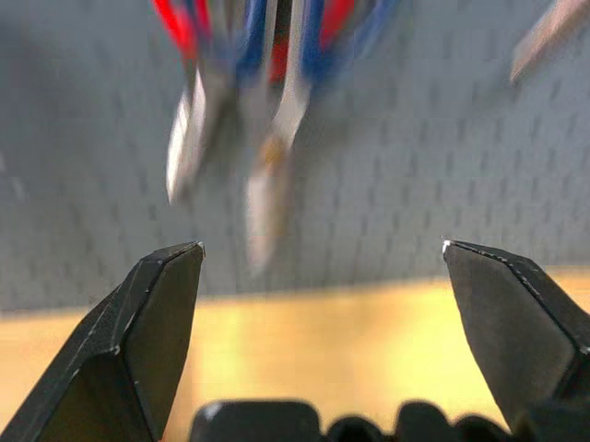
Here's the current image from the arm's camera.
nearer to lens (point (324, 140) / point (321, 229)): point (324, 140)
point (55, 84) camera depth: 17.6 cm
point (194, 164) / point (151, 210) distance: 5.1 cm
farther-by point (336, 198) vs point (194, 164): 3.7 cm
measured depth of point (499, 26): 17.8 cm
